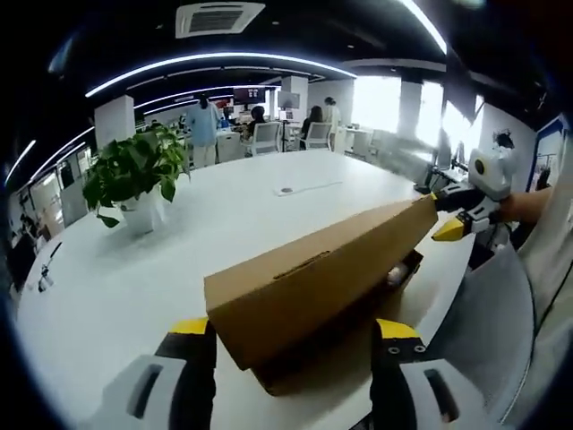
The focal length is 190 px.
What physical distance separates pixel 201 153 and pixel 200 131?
360mm

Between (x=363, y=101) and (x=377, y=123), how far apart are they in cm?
76.8

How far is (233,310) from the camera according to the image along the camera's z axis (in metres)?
0.088

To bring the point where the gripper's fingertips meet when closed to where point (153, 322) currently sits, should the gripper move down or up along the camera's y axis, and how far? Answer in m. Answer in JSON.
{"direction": "down", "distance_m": 0.105}

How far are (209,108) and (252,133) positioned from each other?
0.745m

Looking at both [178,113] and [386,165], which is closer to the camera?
[386,165]

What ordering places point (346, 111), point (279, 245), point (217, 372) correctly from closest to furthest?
point (217, 372)
point (279, 245)
point (346, 111)

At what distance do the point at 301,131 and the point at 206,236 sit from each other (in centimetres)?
292.5

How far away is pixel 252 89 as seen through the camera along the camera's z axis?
2487 millimetres

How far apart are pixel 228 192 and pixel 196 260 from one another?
35.3 cm

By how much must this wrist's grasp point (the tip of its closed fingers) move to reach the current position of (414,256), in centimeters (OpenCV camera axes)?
(20.1, -1.2, 14.5)

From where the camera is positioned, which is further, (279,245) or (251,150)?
(251,150)

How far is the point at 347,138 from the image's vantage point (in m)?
4.083

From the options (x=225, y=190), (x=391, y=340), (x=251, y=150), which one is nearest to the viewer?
(x=391, y=340)

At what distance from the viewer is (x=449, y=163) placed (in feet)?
2.880

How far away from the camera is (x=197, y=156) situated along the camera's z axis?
2.363 m

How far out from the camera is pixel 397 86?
9.793 ft

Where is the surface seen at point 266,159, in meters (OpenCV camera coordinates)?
(-0.168, -0.434, 1.033)

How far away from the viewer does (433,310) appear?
263 millimetres

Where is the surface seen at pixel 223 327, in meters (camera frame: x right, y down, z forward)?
(-0.037, 0.048, 0.084)

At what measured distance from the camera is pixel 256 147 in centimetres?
245.5

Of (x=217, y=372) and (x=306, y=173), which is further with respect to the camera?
(x=306, y=173)

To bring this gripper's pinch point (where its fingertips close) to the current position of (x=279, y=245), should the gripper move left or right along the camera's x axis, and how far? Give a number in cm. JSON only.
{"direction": "left", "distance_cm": 3.1}

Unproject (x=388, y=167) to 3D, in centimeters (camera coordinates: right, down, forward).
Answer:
(153.2, -109.3, 270.5)

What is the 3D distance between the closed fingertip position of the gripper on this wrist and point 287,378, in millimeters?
156

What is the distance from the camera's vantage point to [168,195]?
386 millimetres

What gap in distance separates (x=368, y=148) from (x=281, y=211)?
14.218ft
